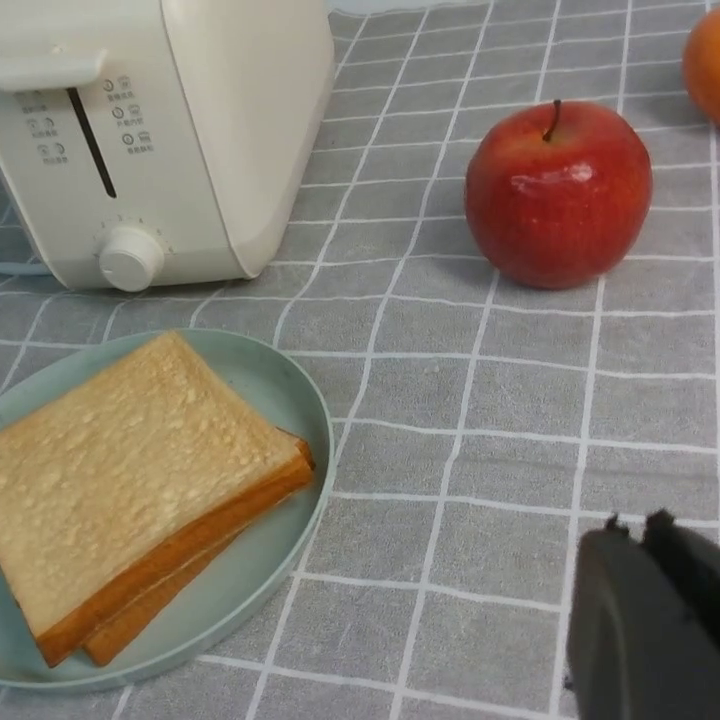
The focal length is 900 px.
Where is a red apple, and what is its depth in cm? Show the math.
Position in the image: (560, 163)
Endpoints: (559, 101), (559, 289)
Size in pixels = 289 - 101 = 188 px
Physical size ~ 8.1 cm
Depth = focal length * physical size / size in pixels = 900 * 8.1 / 188 = 38.8 cm
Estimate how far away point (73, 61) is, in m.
0.379
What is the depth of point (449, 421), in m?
0.380
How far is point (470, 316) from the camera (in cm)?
41.9
